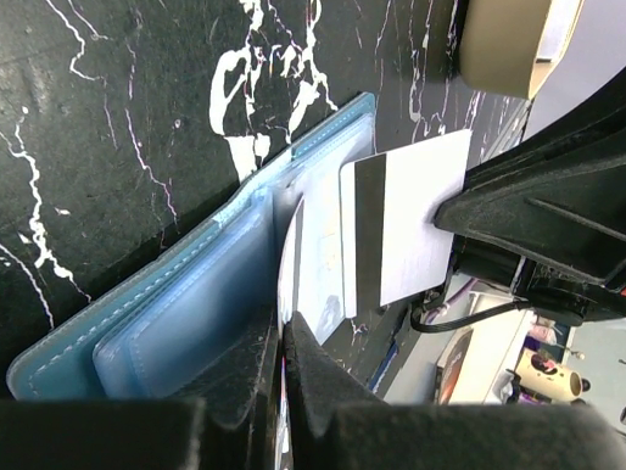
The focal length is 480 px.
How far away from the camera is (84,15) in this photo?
0.264ft

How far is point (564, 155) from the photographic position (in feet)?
0.624

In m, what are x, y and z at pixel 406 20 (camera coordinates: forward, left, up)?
(0.206, -0.039, 0.090)

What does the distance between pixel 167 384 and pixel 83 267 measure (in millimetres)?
37

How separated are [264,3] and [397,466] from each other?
0.387 feet

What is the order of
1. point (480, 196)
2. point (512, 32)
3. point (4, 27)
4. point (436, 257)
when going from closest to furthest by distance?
point (4, 27)
point (480, 196)
point (436, 257)
point (512, 32)

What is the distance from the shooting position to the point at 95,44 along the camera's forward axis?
84mm

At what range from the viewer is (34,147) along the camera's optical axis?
0.079 metres

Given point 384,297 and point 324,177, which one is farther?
point 384,297

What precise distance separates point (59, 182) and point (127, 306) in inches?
1.19

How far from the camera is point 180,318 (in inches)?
4.47

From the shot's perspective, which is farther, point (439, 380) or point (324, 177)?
point (439, 380)

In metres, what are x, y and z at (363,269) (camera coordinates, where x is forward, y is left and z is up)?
(0.205, -0.021, -0.015)

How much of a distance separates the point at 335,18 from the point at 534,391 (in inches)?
117.61

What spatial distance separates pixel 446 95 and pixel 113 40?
0.799 ft

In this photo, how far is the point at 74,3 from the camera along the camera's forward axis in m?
0.078

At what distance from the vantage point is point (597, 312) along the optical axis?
1.302 feet

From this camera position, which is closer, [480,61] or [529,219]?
[529,219]

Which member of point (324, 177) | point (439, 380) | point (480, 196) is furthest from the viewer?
point (439, 380)

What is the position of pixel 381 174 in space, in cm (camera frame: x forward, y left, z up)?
(18.1, -2.5, 2.2)

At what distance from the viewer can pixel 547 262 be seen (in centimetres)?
21.1

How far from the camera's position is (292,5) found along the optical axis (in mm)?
132

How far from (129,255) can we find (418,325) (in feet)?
1.077
